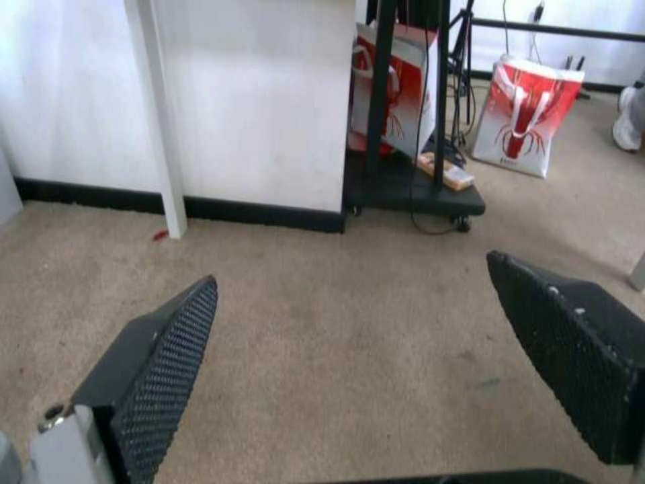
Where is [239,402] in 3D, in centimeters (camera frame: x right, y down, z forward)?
(-14.3, 19.5, 54.4)

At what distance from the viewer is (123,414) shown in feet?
0.230

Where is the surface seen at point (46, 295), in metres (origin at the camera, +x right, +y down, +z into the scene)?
(-0.581, 0.074, 0.670)

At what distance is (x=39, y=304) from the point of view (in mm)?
652

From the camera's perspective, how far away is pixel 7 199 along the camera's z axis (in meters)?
0.832

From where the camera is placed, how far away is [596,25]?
2.501 m

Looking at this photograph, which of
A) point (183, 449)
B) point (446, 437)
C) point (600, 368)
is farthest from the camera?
point (446, 437)

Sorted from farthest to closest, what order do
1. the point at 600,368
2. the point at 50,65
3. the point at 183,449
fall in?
the point at 50,65 > the point at 183,449 > the point at 600,368

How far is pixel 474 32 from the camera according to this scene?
252.8cm

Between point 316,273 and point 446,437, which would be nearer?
point 446,437

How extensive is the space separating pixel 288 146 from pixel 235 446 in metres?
0.533

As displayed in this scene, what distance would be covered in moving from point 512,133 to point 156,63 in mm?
1240

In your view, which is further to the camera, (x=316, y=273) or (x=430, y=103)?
(x=430, y=103)

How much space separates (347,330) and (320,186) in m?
0.320

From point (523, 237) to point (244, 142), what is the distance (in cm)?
84.0

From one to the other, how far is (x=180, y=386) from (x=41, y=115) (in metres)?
1.019

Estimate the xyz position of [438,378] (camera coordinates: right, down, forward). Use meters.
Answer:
(0.212, 0.184, 0.611)

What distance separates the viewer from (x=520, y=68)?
1239 millimetres

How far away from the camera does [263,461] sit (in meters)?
0.482

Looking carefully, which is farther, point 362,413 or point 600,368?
point 362,413

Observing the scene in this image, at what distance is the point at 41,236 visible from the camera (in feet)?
2.624

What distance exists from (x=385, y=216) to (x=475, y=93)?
1.795 m

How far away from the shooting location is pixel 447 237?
94.9cm
